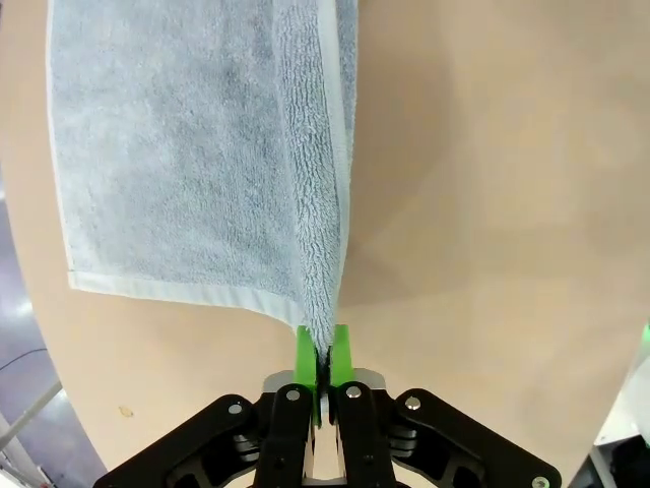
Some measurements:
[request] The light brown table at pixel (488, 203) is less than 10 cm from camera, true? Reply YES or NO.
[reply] NO.
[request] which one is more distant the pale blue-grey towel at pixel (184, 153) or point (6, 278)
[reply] Point (6, 278).
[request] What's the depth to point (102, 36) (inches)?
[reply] Approximately 8.1 in.
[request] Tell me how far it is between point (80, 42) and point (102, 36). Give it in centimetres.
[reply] Approximately 2.4 cm.
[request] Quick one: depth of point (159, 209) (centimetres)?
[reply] Approximately 24.6 cm.
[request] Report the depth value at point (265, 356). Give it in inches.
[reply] Approximately 10.8 in.
